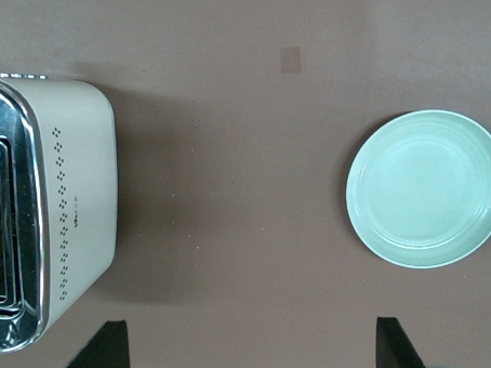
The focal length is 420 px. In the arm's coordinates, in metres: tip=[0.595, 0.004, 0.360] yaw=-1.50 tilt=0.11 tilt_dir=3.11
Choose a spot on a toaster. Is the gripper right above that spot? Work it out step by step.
Toaster: at (24, 152)
Going straight down, the gripper lands at: (276, 161)
Offset right in the image ≈ -0.200 m
Offset up in the image ≈ 0.043 m
Image right, in the arm's axes = (cos(yaw), sin(yaw)) = (cos(-1.50), sin(-1.50)) = (0.071, -0.997)
Image up, in the arm's axes = (-sin(yaw), cos(yaw)) = (0.997, 0.071)
Move = offset right * image right + offset up * image up = -0.200 * (0.071, -0.997) + 0.043 * (0.997, 0.071) = (0.029, 0.202) m
Goal = tip + move = (0.595, 0.004) + (0.029, 0.202) = (0.624, 0.206) m
Length of the move = sqrt(0.029^2 + 0.202^2) = 0.204 m
Lined up (within 0.02 m)? 0.204 >= 0.02, so no
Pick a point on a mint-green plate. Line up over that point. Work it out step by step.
Mint-green plate: at (427, 179)
Going straight down, the gripper lands at: (276, 161)
Offset right in the image ≈ 0.190 m
Offset up in the image ≈ -0.024 m
Image right, in the arm's axes = (cos(yaw), sin(yaw)) = (cos(-1.50), sin(-1.50)) = (0.071, -0.997)
Image up, in the arm's axes = (-sin(yaw), cos(yaw)) = (0.997, 0.071)
Move = offset right * image right + offset up * image up = 0.190 * (0.071, -0.997) + (-0.024) * (0.997, 0.071) = (-0.010, -0.191) m
Goal = tip + move = (0.595, 0.004) + (-0.010, -0.191) = (0.585, -0.187) m
Length of the move = sqrt((-0.010)^2 + (-0.191)^2) = 0.191 m
Lined up before the move (within 0.02 m)? 0.191 >= 0.02, so no
